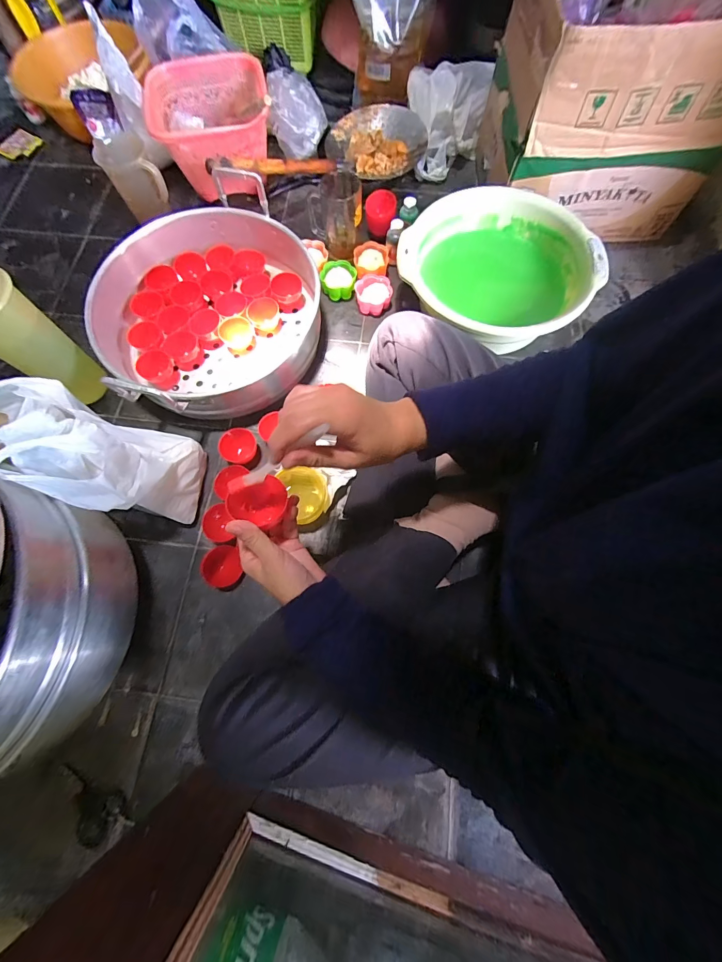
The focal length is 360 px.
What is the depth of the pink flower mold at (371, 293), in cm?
66.8
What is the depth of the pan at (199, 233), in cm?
60.9
